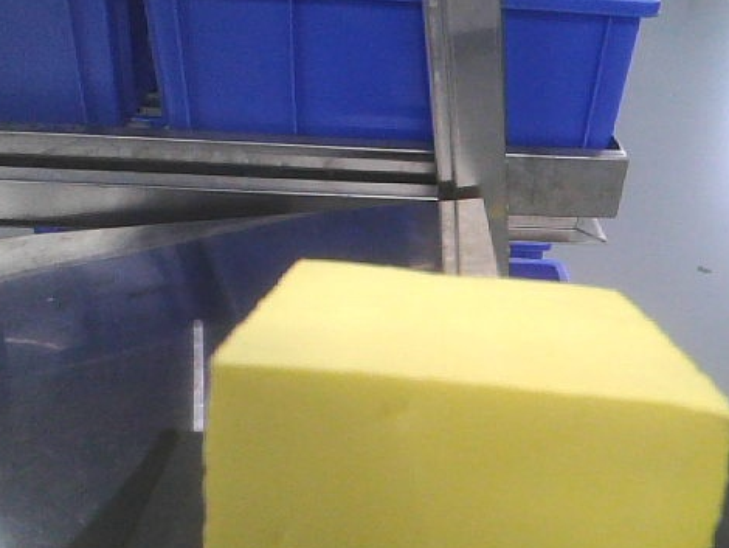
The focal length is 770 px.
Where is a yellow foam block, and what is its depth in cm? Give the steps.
Position in the image: (466, 472)
Endpoints: (206, 463), (725, 475)
Span in the image = sqrt((725 - 206)^2 + (475 - 463)^2) = 519 px
Actual span ≈ 5.2 cm
Depth = focal length * actual span / span in the image = 770 * 5.2 / 519 = 7.7 cm
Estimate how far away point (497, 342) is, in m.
0.084
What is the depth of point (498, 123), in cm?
68.7
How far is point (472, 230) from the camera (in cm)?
66.5
